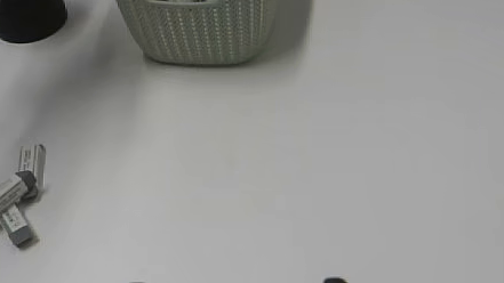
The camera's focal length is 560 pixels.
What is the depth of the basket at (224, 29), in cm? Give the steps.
Real size ≈ 13.8 cm
Edges: (120, 9), (276, 9)
Size in the image = 276 - 120 = 156 px
Depth = focal length · real size / size in the image = 560 · 13.8 / 156 = 49.5 cm
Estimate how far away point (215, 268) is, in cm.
39.9
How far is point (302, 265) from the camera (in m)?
0.395
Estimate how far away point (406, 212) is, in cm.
41.6
